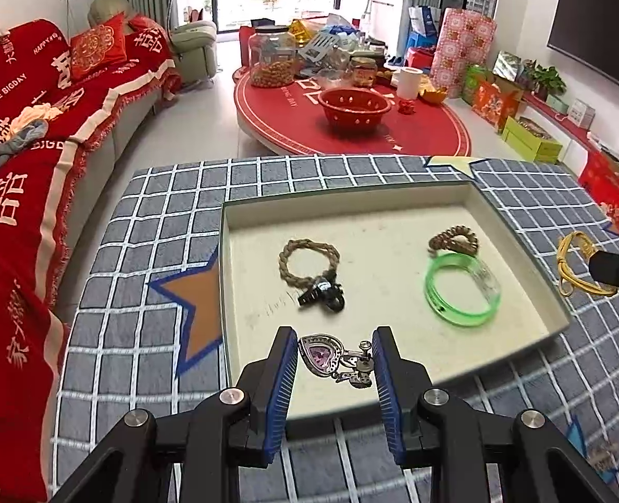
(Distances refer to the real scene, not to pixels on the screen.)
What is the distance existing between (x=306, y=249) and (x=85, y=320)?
0.756 feet

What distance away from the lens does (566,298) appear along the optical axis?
270 mm

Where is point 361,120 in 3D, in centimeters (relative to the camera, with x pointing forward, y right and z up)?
(69.3, 11.6, 30.4)

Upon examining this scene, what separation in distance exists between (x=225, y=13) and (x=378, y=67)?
380.2 centimetres

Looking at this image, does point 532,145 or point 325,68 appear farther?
point 532,145

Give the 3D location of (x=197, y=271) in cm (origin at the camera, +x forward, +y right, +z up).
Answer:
(29.5, -10.8, -1.9)

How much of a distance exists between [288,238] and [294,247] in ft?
0.06

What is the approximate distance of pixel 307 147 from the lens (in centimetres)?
68.9

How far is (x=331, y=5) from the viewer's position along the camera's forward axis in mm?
3541

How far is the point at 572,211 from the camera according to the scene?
0.38 m

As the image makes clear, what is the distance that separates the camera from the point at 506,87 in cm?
178.4

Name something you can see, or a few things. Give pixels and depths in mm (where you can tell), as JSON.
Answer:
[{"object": "black clasp", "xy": [329, 295], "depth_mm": 260}, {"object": "red bowl", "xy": [354, 105]}, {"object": "brown beaded bracelet", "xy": [454, 238]}, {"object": "purple stone", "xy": [334, 359], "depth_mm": 128}, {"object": "teal tray", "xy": [383, 204], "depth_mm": 347}, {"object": "green bangle", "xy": [461, 290]}]

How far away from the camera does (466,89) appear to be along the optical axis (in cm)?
213.2

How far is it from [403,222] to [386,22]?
3946mm

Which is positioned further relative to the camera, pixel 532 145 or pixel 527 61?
pixel 527 61

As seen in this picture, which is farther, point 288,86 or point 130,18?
point 130,18

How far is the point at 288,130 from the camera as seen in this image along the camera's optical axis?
749 millimetres

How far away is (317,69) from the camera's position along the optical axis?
1.07 meters
